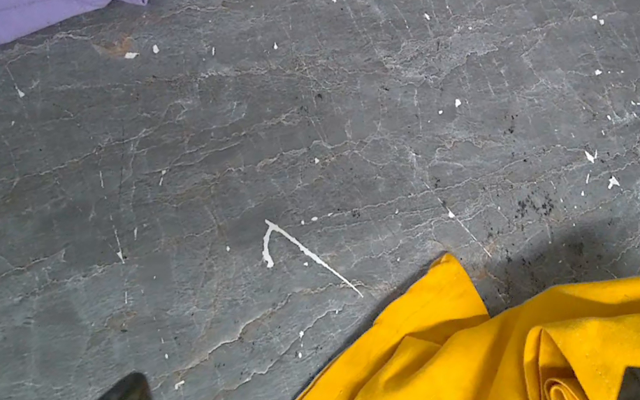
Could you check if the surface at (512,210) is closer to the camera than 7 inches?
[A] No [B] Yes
A
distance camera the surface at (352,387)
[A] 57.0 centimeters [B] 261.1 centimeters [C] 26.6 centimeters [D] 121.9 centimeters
C
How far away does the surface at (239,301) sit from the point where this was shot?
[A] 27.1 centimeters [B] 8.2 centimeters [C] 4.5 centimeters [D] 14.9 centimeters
A
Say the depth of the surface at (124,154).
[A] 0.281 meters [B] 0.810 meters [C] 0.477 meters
A
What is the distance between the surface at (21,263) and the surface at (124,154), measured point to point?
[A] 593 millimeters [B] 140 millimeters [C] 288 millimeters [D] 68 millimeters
D
